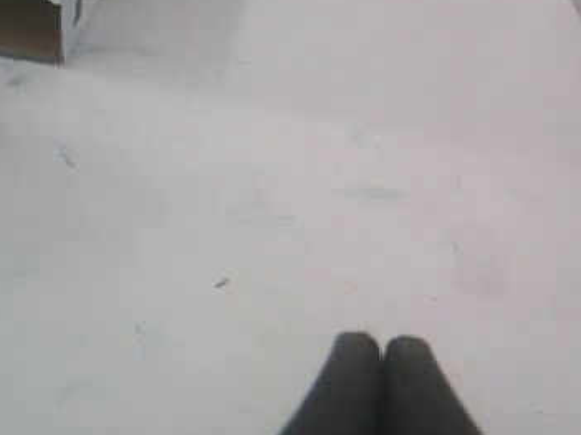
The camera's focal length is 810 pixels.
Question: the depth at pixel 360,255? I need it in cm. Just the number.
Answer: 39.1

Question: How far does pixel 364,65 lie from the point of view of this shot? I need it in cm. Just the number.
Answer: 54.4

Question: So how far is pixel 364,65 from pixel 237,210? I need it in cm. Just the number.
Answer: 19.0

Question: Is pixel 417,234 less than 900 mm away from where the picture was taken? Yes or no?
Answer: Yes.

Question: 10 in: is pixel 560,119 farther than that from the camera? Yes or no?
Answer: Yes.

